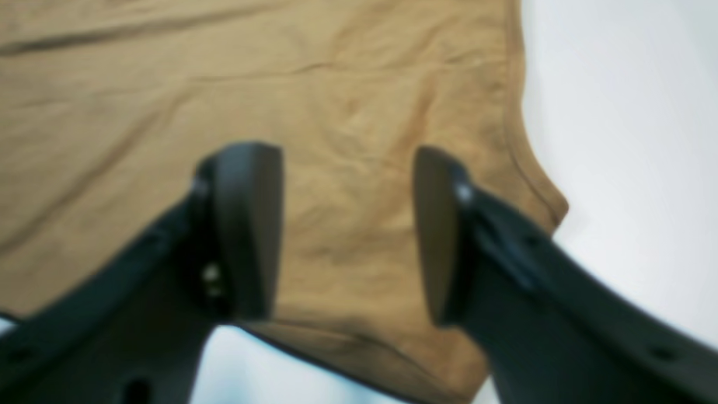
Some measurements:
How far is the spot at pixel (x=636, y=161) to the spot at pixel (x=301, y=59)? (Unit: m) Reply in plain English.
It comes to 0.207 m.

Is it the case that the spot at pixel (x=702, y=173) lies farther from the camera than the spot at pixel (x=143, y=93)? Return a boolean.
False

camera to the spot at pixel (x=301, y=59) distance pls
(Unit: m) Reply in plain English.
Its depth is about 0.293 m.

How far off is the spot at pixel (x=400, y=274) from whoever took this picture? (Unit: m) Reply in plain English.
Looks like 0.196 m.

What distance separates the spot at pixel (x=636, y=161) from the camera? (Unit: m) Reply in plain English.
Approximately 0.200 m.

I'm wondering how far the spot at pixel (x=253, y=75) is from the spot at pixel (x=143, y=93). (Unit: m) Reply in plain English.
0.093 m

